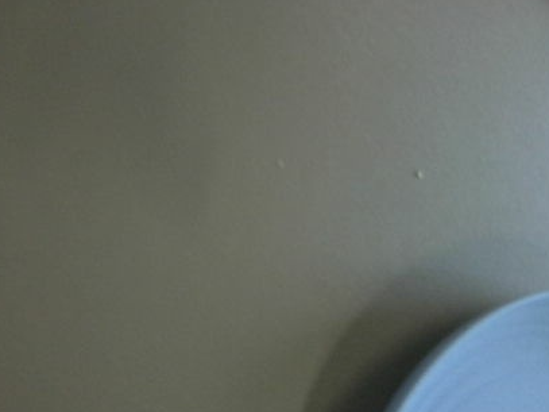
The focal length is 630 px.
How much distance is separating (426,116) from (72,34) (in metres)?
0.142

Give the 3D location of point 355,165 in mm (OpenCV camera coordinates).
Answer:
(32, -16, 250)

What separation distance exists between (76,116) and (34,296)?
6.0 cm

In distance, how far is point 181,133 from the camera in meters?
0.223

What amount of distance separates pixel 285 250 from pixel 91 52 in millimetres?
98

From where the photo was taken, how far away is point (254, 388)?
0.239 m

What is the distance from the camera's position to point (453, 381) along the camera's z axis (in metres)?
0.264

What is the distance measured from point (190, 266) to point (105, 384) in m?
0.049

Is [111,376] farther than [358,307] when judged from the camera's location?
No

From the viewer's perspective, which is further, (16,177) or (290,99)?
(290,99)

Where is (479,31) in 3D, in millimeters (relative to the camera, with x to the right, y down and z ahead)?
(89, -76, 269)

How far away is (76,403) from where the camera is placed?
0.703ft

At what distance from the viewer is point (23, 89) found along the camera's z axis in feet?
0.663

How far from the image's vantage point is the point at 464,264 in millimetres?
273

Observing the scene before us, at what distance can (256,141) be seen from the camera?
0.766ft

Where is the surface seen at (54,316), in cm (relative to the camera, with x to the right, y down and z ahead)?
(-7.2, 3.6, 21.0)

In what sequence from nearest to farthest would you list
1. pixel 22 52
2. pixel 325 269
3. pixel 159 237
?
pixel 22 52
pixel 159 237
pixel 325 269

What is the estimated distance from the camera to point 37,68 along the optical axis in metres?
0.203

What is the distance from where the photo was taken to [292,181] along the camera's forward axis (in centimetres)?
24.0

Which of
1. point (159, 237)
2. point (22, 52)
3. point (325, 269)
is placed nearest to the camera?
point (22, 52)

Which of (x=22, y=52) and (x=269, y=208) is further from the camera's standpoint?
(x=269, y=208)

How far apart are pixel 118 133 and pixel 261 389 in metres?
0.109

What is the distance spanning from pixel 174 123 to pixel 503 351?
0.173m
